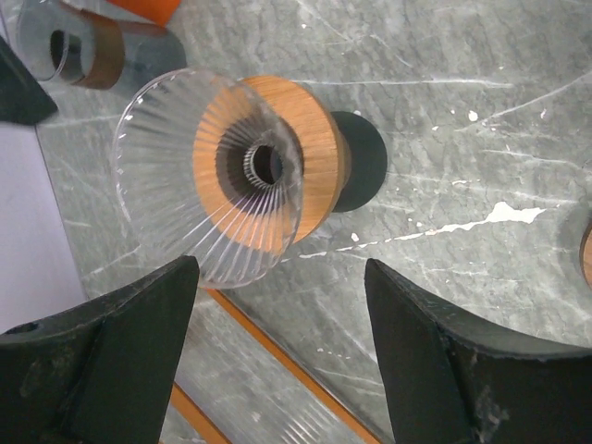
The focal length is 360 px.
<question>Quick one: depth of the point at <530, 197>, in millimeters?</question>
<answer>274 millimeters</answer>
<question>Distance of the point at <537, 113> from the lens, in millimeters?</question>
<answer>264 millimeters</answer>
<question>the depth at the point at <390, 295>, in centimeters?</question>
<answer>12.3 centimeters</answer>
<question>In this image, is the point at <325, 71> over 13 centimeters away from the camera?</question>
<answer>yep</answer>
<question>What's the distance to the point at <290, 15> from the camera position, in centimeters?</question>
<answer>33.8 centimeters</answer>
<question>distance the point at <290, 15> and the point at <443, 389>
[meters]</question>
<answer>0.349 meters</answer>
